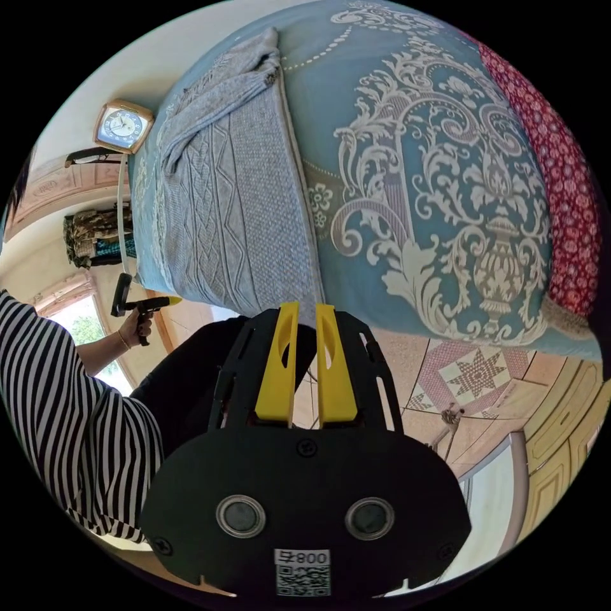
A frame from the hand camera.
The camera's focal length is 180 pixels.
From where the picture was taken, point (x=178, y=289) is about 42.6 cm away.
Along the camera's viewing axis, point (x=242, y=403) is 6.1 cm out.
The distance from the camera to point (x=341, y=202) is 18.2 cm.
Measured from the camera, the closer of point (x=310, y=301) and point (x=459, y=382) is point (x=310, y=301).
